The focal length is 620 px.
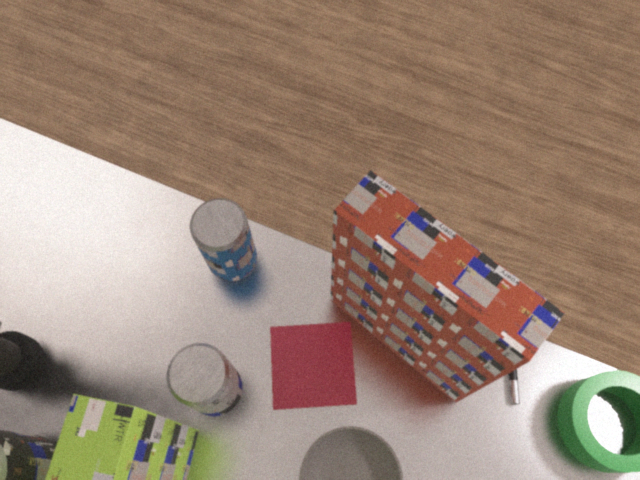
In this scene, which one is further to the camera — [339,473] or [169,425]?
[339,473]

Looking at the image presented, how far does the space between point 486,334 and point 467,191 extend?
1.238m

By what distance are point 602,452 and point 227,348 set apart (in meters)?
0.449

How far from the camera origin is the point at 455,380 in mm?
676

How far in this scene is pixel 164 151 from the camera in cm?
174.3

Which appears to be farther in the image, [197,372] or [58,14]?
[58,14]

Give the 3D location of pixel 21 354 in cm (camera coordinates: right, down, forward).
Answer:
(-35.7, 13.7, 74.1)

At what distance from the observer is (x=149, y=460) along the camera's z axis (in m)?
0.557

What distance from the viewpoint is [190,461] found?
72.6cm

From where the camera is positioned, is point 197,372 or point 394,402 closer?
point 197,372

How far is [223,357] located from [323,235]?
101.2 cm

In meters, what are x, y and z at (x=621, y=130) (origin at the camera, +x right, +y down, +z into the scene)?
(0.855, -0.311, 1.759)

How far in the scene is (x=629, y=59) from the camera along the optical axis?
1845 millimetres

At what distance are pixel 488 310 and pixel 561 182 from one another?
1332 mm

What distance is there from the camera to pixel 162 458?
600 mm

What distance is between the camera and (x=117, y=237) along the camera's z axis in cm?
83.2

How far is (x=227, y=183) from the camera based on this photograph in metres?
1.707

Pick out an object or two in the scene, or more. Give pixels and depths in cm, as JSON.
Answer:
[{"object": "tile", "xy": [312, 366], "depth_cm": 76.7}]
